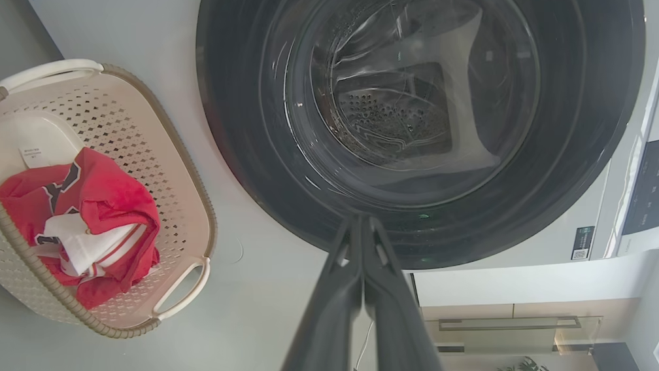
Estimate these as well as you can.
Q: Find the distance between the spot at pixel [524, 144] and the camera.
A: Around 14.3in.
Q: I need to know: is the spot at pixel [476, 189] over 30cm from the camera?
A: Yes
